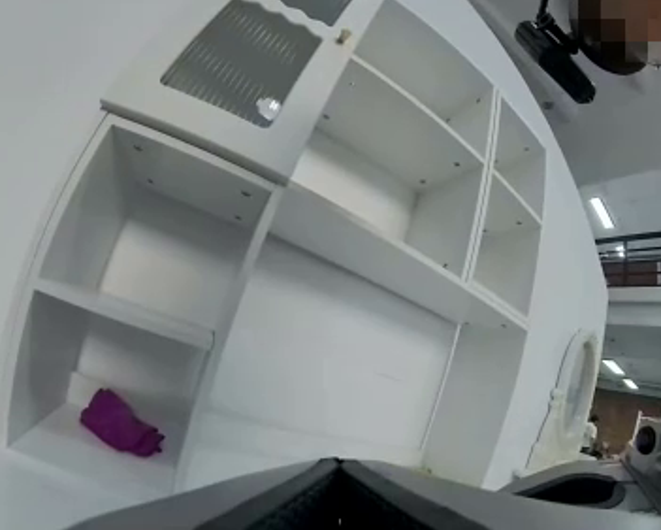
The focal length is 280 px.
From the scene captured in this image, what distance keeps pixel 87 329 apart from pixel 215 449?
0.364 meters

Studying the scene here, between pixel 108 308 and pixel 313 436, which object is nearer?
pixel 108 308

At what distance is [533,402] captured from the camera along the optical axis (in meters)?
1.032

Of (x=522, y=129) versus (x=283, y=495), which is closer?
(x=283, y=495)

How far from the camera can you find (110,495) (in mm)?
242

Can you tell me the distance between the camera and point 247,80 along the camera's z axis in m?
0.408

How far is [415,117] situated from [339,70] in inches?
8.13

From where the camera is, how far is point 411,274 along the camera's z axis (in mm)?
589

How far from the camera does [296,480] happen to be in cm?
7.6

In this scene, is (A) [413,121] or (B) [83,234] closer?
(B) [83,234]

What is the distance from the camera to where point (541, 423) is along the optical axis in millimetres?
1067

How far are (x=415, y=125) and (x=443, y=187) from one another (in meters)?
0.200

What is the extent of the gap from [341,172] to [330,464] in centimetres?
72.4

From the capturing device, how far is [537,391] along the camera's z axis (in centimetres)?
104.9

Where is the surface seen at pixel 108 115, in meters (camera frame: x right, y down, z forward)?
(-0.304, -0.220, 0.329)

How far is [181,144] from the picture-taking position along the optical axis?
0.368m

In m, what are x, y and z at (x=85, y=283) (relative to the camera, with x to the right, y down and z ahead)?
(-0.434, 0.015, 0.420)
